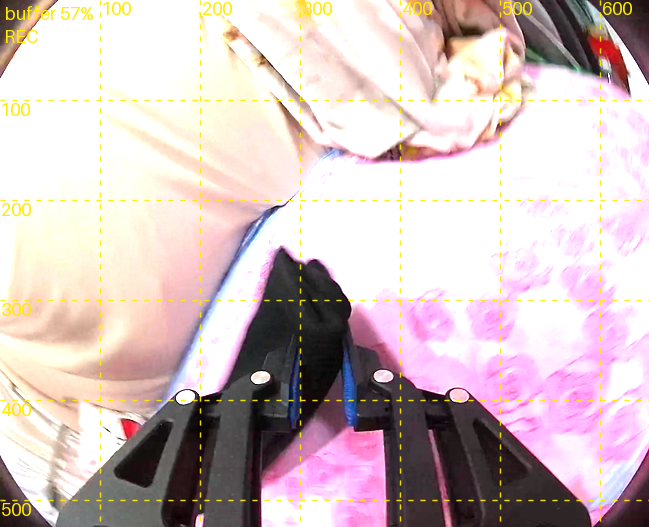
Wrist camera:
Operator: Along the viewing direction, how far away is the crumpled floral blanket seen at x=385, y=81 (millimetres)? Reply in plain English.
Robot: Close to 199 millimeters.
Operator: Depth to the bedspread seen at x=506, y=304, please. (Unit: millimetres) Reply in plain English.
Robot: 105 millimeters from the camera.
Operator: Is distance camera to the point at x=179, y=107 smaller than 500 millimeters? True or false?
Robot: True
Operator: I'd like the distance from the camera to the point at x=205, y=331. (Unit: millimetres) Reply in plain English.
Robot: It's about 543 millimeters away.
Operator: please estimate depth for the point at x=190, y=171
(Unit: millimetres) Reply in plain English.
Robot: About 382 millimeters.
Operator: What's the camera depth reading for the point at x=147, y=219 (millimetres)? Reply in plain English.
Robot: That's 379 millimeters.
